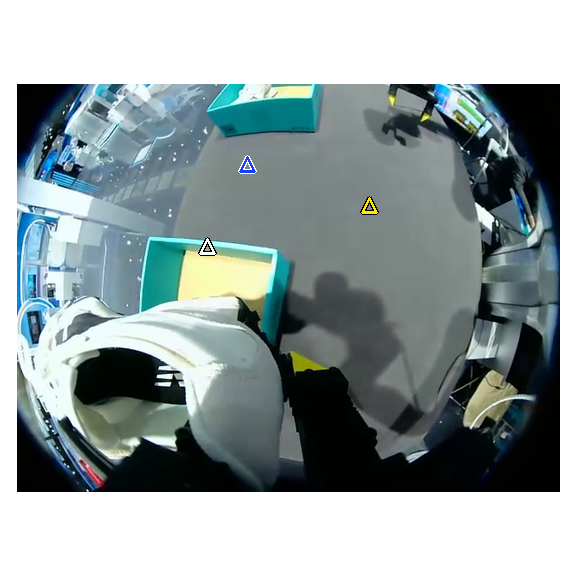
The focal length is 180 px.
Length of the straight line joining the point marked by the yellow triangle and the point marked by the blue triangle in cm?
34.4 centimeters
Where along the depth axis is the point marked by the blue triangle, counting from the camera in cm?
41.1 centimeters
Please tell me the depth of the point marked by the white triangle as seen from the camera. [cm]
30.4 centimeters
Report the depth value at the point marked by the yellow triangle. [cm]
36.2 centimeters
